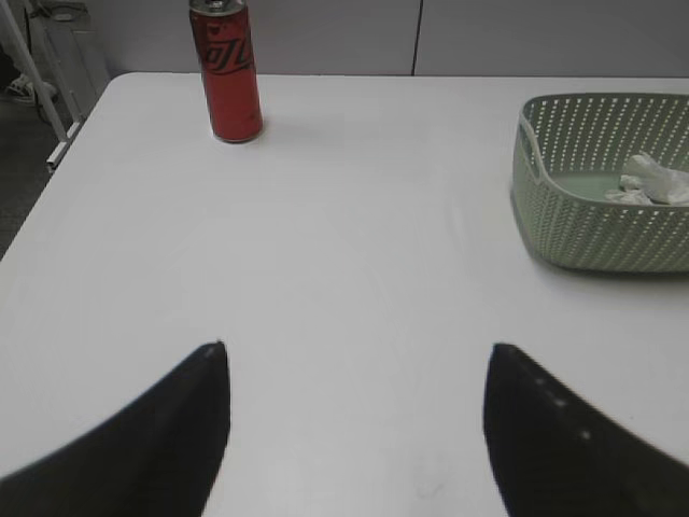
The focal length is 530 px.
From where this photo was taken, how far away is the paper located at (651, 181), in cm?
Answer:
~49.8 cm.
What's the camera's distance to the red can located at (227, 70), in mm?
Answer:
~512 mm.
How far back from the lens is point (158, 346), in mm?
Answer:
~397 mm.
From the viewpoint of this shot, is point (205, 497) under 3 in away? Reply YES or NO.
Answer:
NO.
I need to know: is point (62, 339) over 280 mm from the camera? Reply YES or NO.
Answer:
YES.
